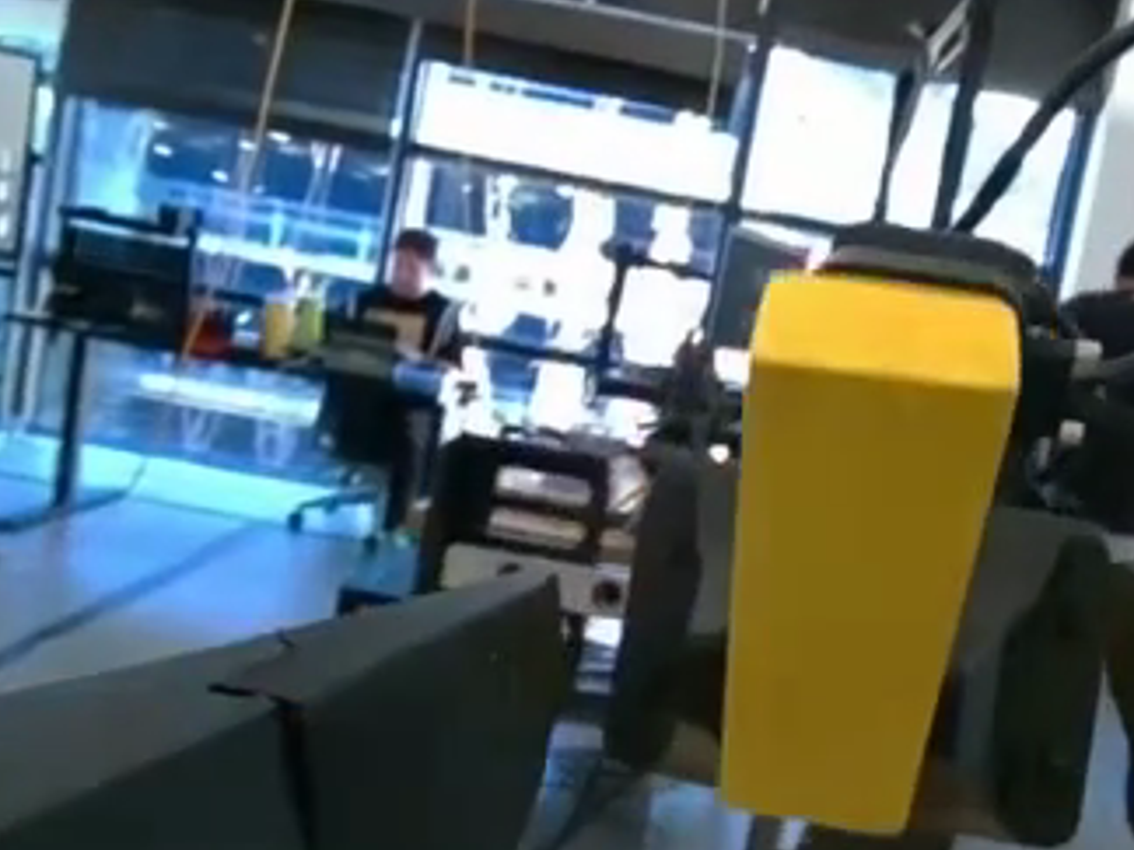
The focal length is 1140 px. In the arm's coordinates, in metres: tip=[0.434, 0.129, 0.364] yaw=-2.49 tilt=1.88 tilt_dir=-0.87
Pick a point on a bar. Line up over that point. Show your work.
Bar: pixel (862, 533)
Going straight down, the gripper lands at: (830, 618)
Offset right in the image ≈ 0.003 m
Offset up in the image ≈ 0.005 m
Image right, in the arm's axes = (cos(yaw), sin(yaw)) = (cos(-2.49), sin(-2.49)) = (-0.795, -0.606)
Image up, in the arm's axes = (-sin(yaw), cos(yaw)) = (0.606, -0.795)
Move = offset right × image right + offset up × image up = 0.003 × (-0.795, -0.606) + 0.005 × (0.606, -0.795) = (0.001, -0.006) m
Goal = tip + move = (0.434, 0.129) + (0.001, -0.006) = (0.435, 0.123) m
Distance to move = √(0.001² + (-0.006)²) = 0.006 m
Lined up already (within 0.02 m)? 0.006 < 0.02, so yes
